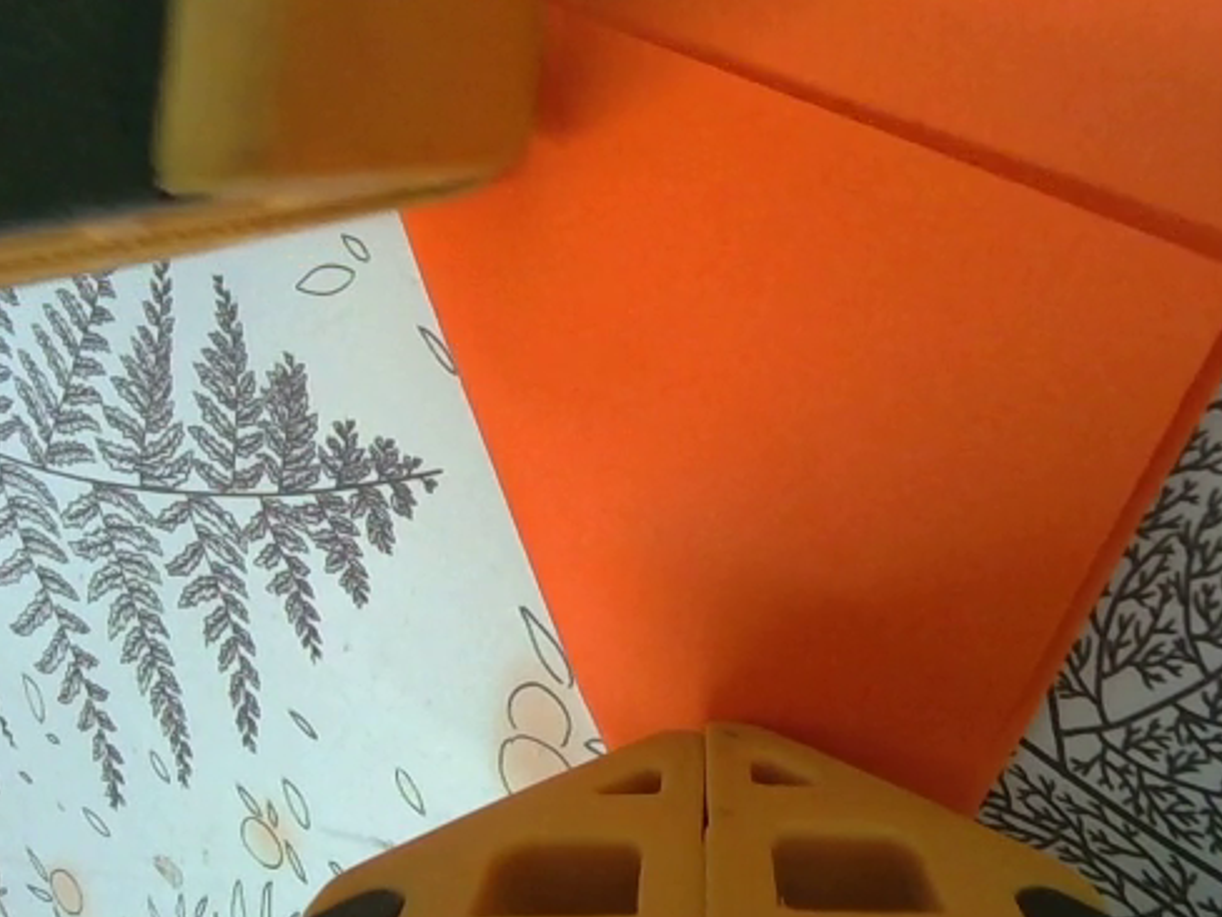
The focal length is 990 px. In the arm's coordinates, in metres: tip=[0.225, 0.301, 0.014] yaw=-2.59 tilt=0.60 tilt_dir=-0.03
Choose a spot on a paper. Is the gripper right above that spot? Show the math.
Paper: pixel (850, 474)
Going straight down, the gripper lands at: (717, 772)
Error right in the picture ≈ 0.014 m
Error up in the picture ≈ 0.030 m
Picture right, in the arm's axes = (cos(yaw), sin(yaw)) = (cos(-2.59), sin(-2.59)) = (-0.852, -0.524)
Picture up, in the arm's axes = (-sin(yaw), cos(yaw)) = (0.524, -0.852)
Move = error right × picture right + error up × picture up = 0.014 × (-0.852, -0.524) + 0.030 × (0.524, -0.852) = (0.004, -0.033) m
New position = tip + move = (0.225, 0.301) + (0.004, -0.033) = (0.229, 0.268) m
Distance to move = √(0.004² + (-0.033)²) = 0.033 m
Lined up (within 0.02 m)? 0.033 ≥ 0.02, so no
